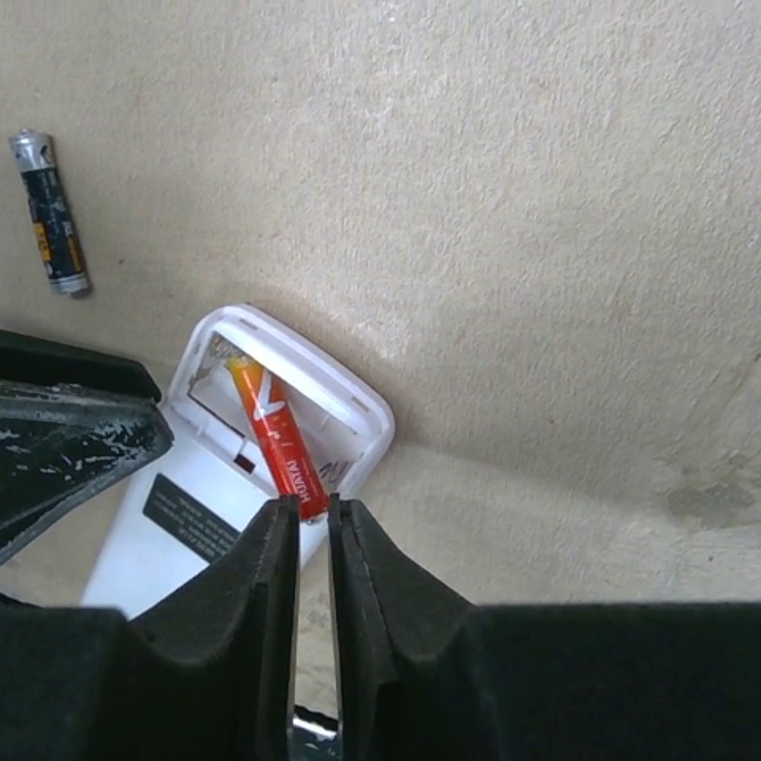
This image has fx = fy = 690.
The lateral correction needed for the thin dark grey-black cylindrical battery located at [51, 217] is to the left.
The photo places the reddish-orange battery located at [270, 419] at a depth of 16.2 centimetres.
The camera sees the thin dark grey-black cylindrical battery located at [51, 217] at a depth of 18.1 centimetres.
To be in line with the reddish-orange battery located at [270, 419], the fingertips should slide 1.1 centimetres to the left.
